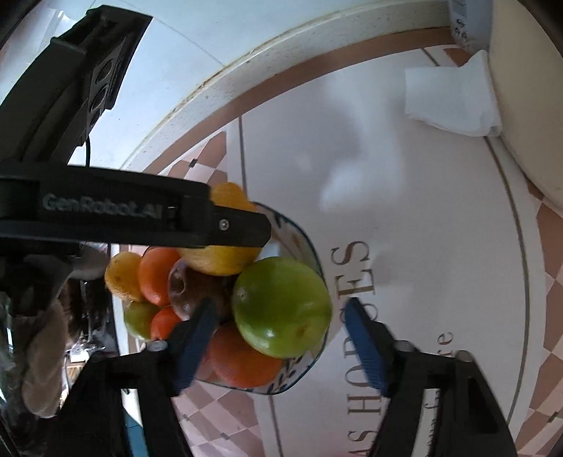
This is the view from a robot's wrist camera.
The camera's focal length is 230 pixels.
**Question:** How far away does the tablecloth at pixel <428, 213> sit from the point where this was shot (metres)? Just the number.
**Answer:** 0.135

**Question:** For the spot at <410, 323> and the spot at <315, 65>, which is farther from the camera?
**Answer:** spot at <315, 65>

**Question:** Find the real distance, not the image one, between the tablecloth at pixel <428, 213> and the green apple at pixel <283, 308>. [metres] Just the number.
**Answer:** 0.119

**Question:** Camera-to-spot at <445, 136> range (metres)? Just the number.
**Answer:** 0.132

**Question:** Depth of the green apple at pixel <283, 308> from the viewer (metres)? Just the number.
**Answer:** 0.094

